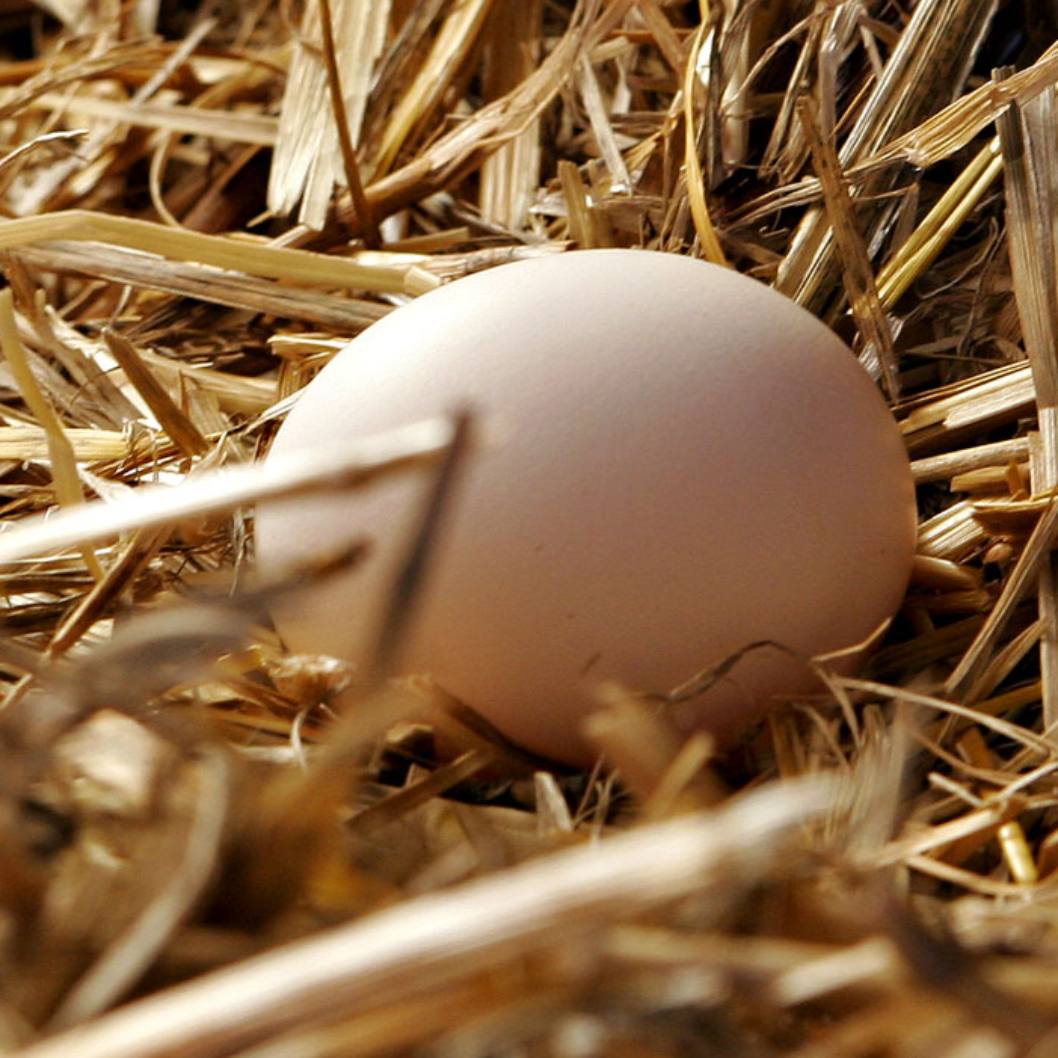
How wide do my fingers need to spread to hold the egg @ (601, 497)? Use m. Tell me briefly.
Probably around 0.041 metres.
